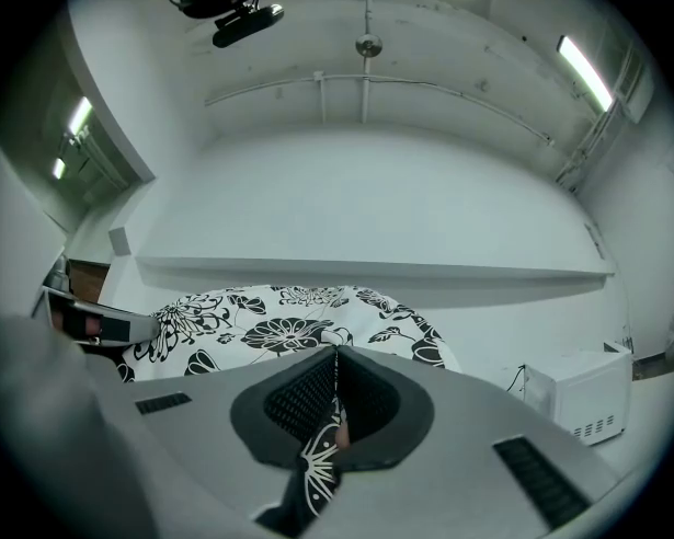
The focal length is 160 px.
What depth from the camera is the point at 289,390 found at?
63 millimetres

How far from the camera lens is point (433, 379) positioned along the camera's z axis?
0.062 m

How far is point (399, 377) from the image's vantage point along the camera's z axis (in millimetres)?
68

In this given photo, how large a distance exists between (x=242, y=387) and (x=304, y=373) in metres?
0.029

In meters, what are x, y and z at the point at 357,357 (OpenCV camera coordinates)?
(0.012, 0.051, 0.089)

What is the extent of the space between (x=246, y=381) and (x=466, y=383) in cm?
9.8

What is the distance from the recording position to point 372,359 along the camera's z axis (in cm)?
8.6

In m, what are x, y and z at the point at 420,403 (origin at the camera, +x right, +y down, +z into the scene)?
(0.030, 0.050, 0.048)

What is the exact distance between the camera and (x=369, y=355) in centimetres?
9.2

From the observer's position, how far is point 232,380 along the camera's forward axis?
0.197 feet

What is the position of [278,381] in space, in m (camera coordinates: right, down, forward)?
(-0.026, 0.050, 0.064)

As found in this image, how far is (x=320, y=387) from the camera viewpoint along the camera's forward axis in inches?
3.35

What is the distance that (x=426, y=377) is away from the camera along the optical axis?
0.065 m

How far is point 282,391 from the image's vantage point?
0.060 metres
